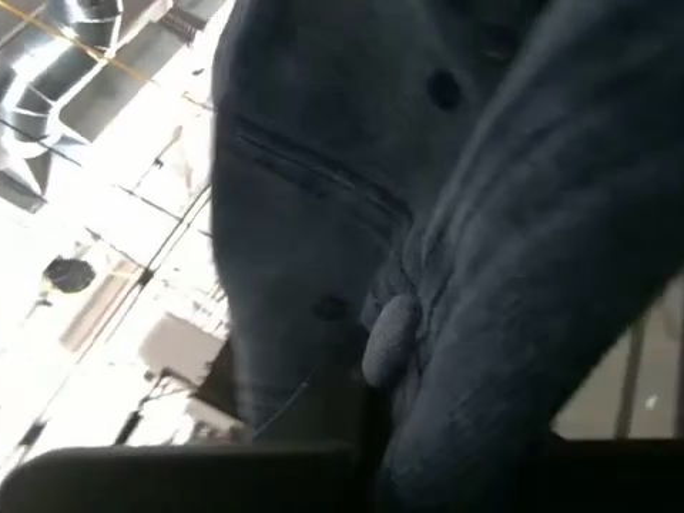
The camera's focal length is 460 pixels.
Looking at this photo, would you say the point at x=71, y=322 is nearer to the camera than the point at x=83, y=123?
no
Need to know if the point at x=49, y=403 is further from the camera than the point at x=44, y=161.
yes
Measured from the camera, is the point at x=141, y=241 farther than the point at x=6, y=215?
yes
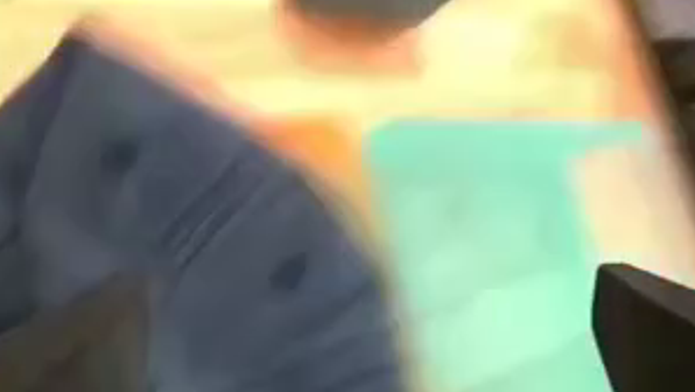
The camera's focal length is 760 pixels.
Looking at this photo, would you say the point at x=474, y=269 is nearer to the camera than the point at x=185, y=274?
no
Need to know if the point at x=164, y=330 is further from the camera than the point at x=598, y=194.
no
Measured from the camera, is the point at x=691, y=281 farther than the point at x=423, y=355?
yes
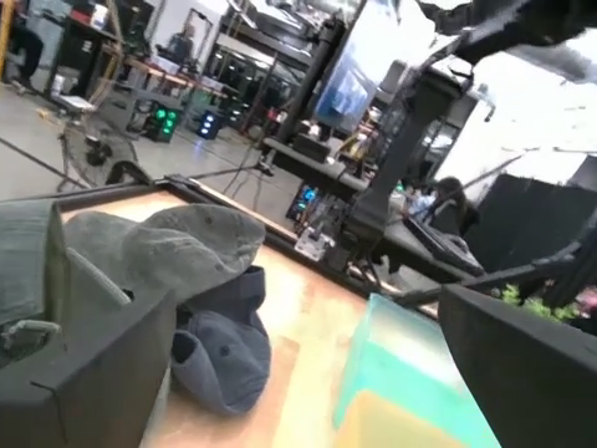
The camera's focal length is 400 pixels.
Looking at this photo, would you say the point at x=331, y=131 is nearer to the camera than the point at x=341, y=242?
no
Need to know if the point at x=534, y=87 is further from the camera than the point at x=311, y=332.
yes
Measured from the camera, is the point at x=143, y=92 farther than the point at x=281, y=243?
yes
